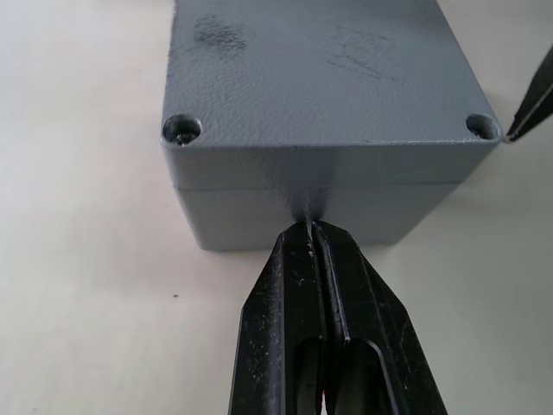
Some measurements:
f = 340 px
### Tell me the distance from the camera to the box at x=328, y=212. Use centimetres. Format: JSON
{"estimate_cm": 9.1}

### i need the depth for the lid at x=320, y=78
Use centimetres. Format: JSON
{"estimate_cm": 7.9}

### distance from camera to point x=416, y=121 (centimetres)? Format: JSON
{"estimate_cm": 7.5}

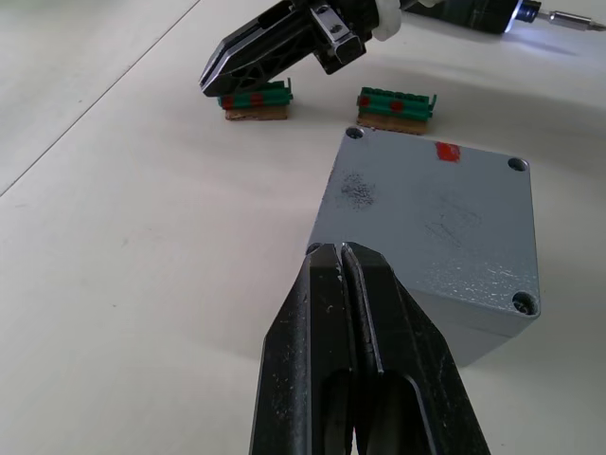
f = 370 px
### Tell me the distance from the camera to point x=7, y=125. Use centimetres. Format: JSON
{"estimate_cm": 25.6}

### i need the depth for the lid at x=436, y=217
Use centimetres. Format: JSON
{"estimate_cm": 13.4}

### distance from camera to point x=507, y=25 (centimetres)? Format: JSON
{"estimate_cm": 29.2}

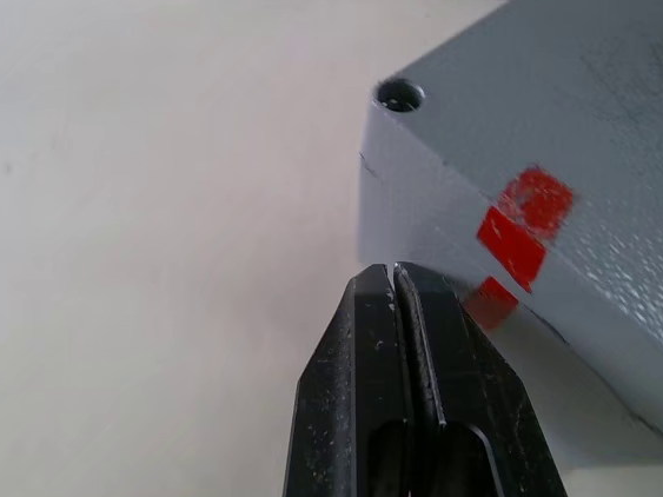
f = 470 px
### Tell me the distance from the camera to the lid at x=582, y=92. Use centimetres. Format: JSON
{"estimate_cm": 7.9}

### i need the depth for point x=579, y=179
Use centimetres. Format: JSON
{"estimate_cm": 7.0}

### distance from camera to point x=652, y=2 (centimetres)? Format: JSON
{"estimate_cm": 9.0}

